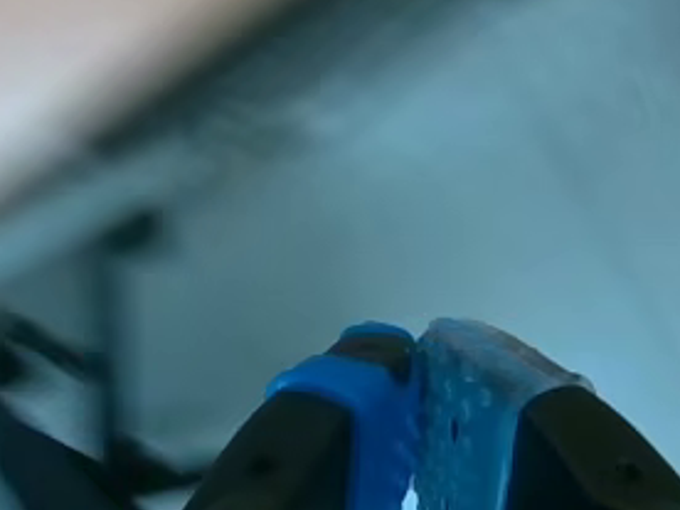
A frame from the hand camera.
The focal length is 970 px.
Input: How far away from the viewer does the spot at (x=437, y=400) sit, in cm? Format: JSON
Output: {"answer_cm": 12.0}
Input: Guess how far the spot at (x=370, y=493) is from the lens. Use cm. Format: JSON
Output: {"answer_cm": 11.5}
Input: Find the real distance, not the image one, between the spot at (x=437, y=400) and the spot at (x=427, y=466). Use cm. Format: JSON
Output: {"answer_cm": 1.3}
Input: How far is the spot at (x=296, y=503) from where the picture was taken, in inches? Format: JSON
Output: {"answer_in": 3.2}
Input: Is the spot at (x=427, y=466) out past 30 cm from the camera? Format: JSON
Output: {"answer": false}
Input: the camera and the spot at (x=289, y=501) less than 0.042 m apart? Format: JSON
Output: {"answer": false}
